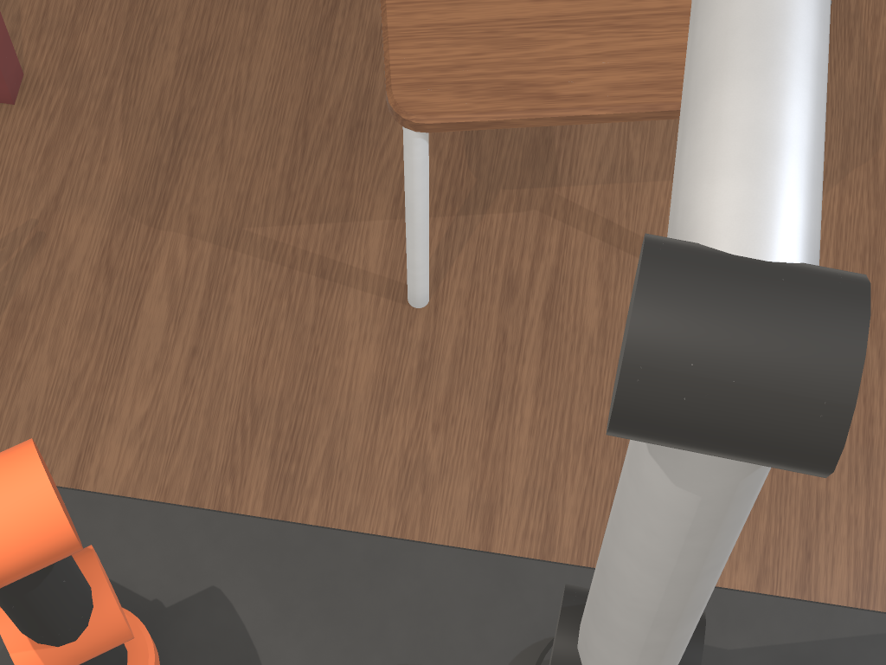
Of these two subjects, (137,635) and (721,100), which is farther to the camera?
(137,635)

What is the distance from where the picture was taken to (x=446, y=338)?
2.259 metres

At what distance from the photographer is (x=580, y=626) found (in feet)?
3.909

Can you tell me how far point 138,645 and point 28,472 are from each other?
1.200 feet

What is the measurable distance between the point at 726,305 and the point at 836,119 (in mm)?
1730

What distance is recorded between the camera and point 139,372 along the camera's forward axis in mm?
2236

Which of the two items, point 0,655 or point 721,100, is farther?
point 0,655

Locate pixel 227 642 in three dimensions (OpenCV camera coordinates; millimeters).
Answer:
(-166, 239, 1362)

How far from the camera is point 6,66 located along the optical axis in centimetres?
234.4

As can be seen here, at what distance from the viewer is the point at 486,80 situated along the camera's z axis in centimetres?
188.0

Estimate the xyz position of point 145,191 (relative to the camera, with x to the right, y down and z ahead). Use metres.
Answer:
(-0.395, -0.187, 2.348)

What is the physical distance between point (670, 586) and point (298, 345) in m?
1.327

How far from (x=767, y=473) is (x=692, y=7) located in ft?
0.782

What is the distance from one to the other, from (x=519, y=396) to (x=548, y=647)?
91.0 cm

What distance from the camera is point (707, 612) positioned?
1375 mm

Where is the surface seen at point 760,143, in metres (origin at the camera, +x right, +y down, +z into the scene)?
(0.145, -0.086, 0.807)

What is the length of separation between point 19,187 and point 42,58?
0.672 ft

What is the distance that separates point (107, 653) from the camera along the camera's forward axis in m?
1.255

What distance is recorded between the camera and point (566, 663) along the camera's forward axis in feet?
3.898

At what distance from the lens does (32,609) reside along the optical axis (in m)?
1.092

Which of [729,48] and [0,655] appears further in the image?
[0,655]
